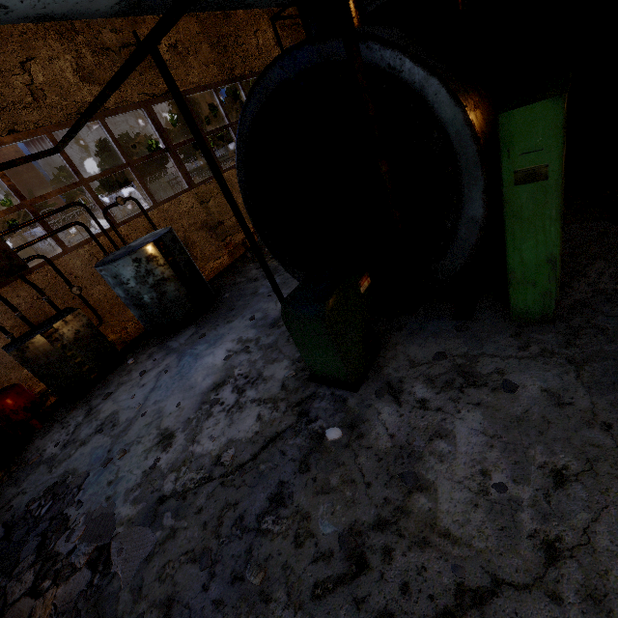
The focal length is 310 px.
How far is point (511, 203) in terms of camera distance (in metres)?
3.17

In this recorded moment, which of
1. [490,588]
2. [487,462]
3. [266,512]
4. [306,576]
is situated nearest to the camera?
[490,588]

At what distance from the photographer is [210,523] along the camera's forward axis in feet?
10.9

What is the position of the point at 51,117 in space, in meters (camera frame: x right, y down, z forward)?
(-5.87, -4.37, 7.05)

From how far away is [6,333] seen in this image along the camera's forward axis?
630 cm

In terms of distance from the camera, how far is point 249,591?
269cm

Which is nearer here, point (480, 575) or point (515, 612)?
point (515, 612)

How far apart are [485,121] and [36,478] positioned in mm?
8153

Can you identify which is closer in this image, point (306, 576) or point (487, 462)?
point (306, 576)

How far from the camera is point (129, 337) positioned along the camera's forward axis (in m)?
8.48

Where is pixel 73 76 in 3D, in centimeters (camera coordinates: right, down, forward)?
(-558, -551, 734)

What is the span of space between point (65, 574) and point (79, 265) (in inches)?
253

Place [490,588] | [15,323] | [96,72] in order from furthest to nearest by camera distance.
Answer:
[96,72], [15,323], [490,588]

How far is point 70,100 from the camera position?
7.31 metres

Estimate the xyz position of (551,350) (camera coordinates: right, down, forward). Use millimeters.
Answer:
(2717, 459, 3457)

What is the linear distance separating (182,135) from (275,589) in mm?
34416

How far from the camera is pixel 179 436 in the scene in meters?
4.62

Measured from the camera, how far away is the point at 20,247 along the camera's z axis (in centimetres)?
656

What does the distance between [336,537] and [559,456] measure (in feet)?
6.72

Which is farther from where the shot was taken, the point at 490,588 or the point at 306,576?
the point at 306,576

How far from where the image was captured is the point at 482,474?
8.97ft

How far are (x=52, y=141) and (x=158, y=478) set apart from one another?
7843mm

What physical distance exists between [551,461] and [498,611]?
47.8 inches
